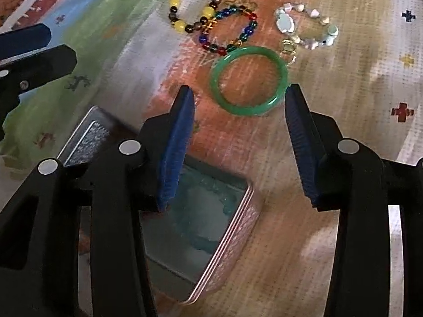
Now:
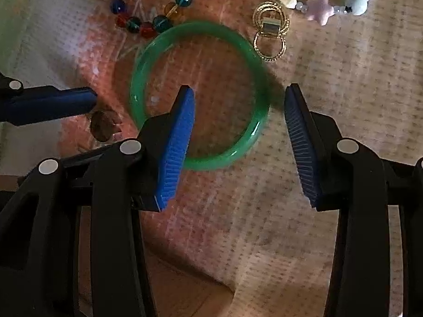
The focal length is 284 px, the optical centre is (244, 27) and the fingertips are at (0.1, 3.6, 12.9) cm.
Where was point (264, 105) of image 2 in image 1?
[284, 83]
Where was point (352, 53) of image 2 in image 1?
[327, 62]
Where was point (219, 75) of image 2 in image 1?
[261, 71]
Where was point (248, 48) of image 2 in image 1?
[278, 59]
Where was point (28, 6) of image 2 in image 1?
[124, 34]
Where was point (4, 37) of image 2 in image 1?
[98, 50]
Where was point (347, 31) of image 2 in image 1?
[324, 52]
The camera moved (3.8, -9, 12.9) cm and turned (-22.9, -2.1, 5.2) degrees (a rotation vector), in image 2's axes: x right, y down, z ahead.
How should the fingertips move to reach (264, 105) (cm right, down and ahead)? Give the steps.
In image 1: (284, 83)
Lens distortion: small
Without the rotation = (284, 83) rotated by (22.9, 2.1, -5.2) degrees = (295, -36)
Shift in y = -36 − 105 = -141 px
Pixels from centre = -36 − 27 = -63 px
Depth = (focal length × move down − pixels from centre × move ahead) ÷ shift = (284 × (-9) − (-63) × 12.9) ÷ (-141) = (-2556 − (-812.7)) ÷ (-141) = -1743.3 ÷ (-141) = 12.4 cm
Right of the camera = (x − centre x) × depth ÷ focal length = (264 − 244) × 12.4 ÷ 284 = 0.9 cm
Down from the camera = (y − centre y) × depth ÷ focal length = (105 − 27) × 12.4 ÷ 284 = 3.4 cm
Offset = (right, down, depth) − fingertips = (0.9, 3.4, 12.4) − (0.1, 3.6, 12.9) = (0.8, -0.2, -0.5) cm
Would closing now pinch that exact spot? yes
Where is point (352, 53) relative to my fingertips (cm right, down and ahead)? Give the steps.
In image 1: (327, 62)
Lens distortion: small
Without the rotation = (327, 62) rotated by (22.9, 2.1, -5.2) degrees = (340, -63)
Shift in y = -63 − 53 = -116 px
Pixels from centre = -63 − 27 = -90 px
Depth = (focal length × move down − pixels from centre × move ahead) ÷ shift = (284 × (-9) − (-90) × 12.9) ÷ (-116) = (-2556 − (-1161)) ÷ (-116) = -1395 ÷ (-116) = 12.0 cm
Right of the camera ≈ 4.9 cm
Down from the camera ≈ 1.2 cm
Offset = (right, down, depth) − fingertips = (4.9, 1.2, 12.0) − (0.1, 3.6, 12.9) = (4.8, -2.4, -0.9) cm
Would closing now pinch that exact spot? no
